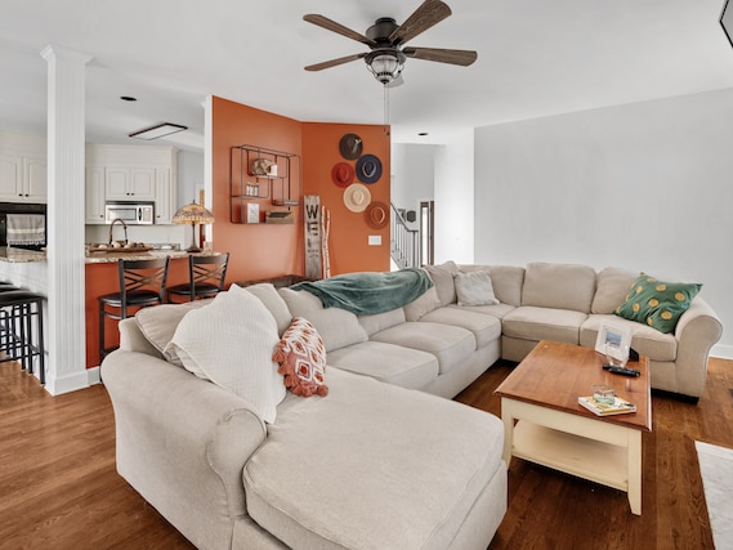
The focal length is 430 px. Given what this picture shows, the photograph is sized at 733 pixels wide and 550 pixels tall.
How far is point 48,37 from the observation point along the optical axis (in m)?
3.12

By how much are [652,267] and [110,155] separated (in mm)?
7726

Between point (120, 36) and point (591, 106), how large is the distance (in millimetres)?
4605

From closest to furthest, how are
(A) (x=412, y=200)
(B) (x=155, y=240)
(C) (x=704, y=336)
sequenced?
(C) (x=704, y=336), (B) (x=155, y=240), (A) (x=412, y=200)

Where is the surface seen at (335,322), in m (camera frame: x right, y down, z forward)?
(-0.20, 0.31, 2.83)

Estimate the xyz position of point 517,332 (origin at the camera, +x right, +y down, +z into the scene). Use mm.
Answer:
(1339, 515, 3816)

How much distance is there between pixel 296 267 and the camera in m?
5.60

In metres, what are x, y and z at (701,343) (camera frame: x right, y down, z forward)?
(2.35, 0.48, 3.01)

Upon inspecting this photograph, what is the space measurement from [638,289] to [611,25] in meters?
2.09

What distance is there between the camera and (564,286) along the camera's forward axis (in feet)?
13.9

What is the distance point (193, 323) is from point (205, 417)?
469 millimetres

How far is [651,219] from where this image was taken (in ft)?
15.2

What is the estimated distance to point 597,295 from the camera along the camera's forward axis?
407 cm

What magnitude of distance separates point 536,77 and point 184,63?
3.08 meters

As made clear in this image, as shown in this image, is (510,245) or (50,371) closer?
(50,371)

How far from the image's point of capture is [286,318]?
2.37 metres

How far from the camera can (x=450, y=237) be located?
6.67m

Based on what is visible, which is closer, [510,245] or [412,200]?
[510,245]

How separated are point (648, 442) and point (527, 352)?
1.32m

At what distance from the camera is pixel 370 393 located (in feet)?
6.26

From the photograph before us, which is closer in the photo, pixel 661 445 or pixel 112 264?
pixel 661 445

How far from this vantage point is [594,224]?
16.4ft

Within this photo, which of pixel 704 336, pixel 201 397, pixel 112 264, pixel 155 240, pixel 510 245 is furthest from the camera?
pixel 155 240
